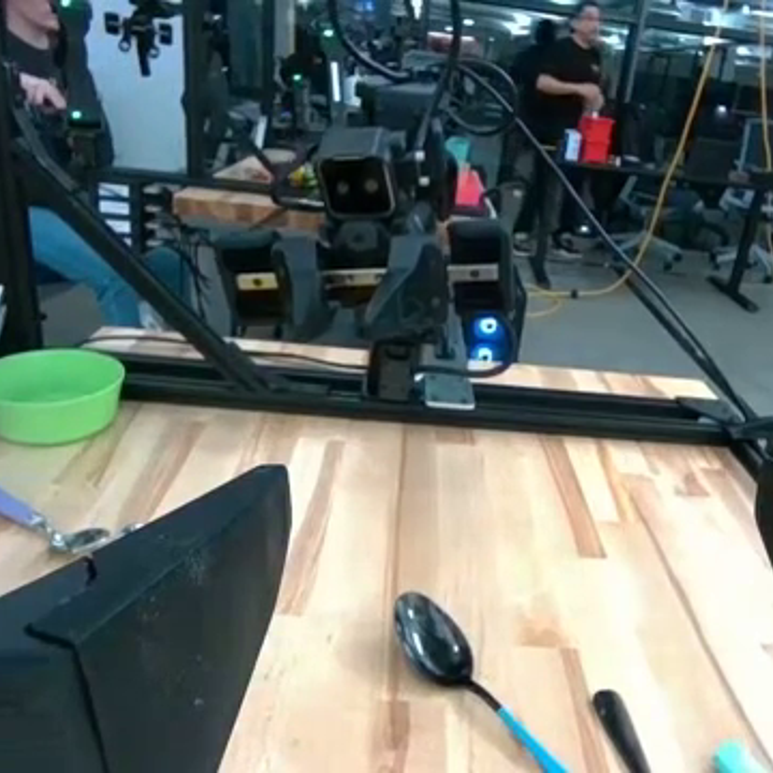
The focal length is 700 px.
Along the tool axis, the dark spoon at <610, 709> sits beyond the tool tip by 0.22m.
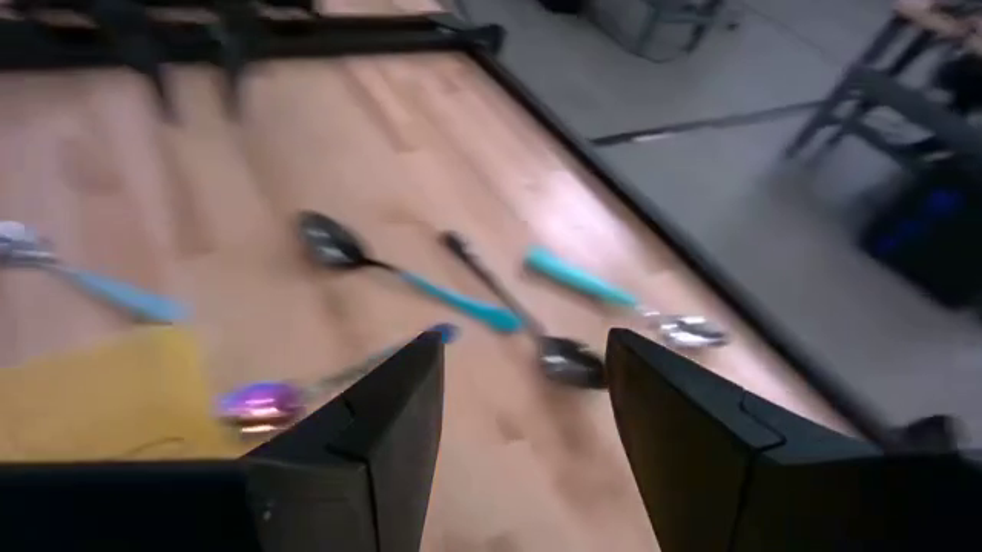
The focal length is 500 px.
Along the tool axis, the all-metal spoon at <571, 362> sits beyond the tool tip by 0.25m.
